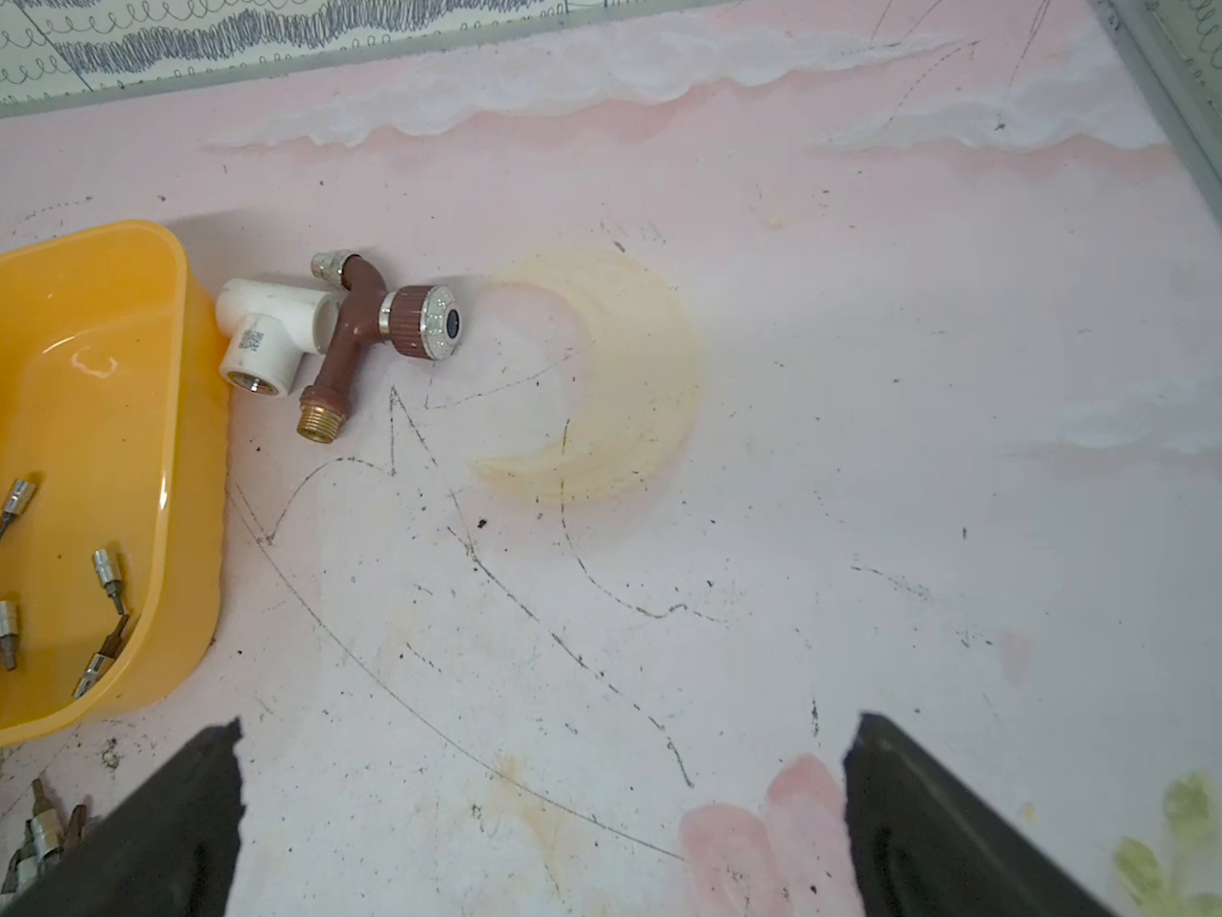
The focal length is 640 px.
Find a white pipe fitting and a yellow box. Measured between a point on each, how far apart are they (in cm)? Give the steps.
White pipe fitting: at (280, 319), depth ≈ 35.6 cm
Yellow box: at (58, 367), depth ≈ 40.2 cm
Gap across the image ≈ 16.0 cm
Depth gap = 40.2 - 35.6 = 4.6 cm
Total distance = sqrt(gap across the image^2 + depth gap^2) = sqrt(16.0^2 + 4.6^2) = 16.6 cm
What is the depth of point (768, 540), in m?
0.301
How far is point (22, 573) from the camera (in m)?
0.348
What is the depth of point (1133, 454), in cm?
29.2
